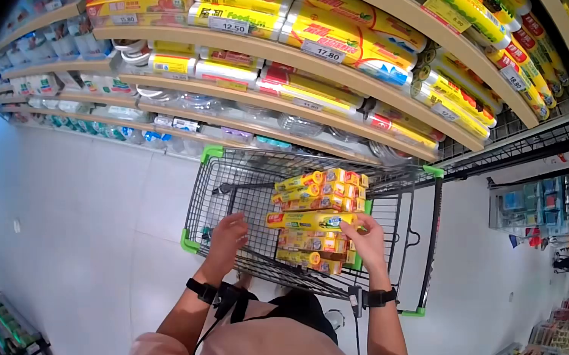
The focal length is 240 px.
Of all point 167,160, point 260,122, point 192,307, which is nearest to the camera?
point 192,307

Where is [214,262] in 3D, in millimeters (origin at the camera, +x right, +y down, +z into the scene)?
(-142, 163, 427)

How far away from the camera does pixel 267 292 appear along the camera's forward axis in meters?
1.388

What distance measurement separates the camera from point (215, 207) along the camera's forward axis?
997 mm

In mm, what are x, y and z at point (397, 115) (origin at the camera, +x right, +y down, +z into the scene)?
(357, -208, 675)

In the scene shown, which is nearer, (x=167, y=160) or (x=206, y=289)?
(x=206, y=289)

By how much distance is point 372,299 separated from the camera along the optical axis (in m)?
0.417

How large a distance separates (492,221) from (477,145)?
6.749 ft

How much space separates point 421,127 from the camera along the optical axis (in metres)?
0.694

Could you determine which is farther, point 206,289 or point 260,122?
point 260,122

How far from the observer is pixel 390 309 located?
38.1 centimetres

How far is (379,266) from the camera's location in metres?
0.429

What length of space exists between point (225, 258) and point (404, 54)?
0.591m

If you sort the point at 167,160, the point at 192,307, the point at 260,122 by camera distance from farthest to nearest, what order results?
the point at 167,160 → the point at 260,122 → the point at 192,307

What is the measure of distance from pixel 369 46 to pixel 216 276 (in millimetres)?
575

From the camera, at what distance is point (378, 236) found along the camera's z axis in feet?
1.521

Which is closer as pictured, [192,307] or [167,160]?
[192,307]

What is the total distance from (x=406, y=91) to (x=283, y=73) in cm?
33.6

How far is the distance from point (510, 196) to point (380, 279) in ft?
7.641

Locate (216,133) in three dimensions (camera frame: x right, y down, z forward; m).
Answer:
(-0.349, -0.224, 1.143)

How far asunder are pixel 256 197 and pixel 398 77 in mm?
779

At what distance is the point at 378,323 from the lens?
0.372m

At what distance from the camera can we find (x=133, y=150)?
135.3 centimetres
